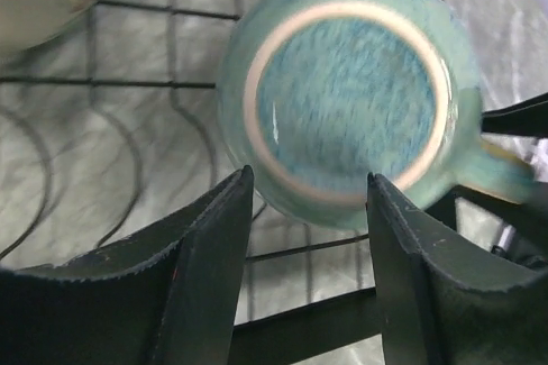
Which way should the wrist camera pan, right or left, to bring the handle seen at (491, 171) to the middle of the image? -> right
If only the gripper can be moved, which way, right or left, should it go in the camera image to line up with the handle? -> right
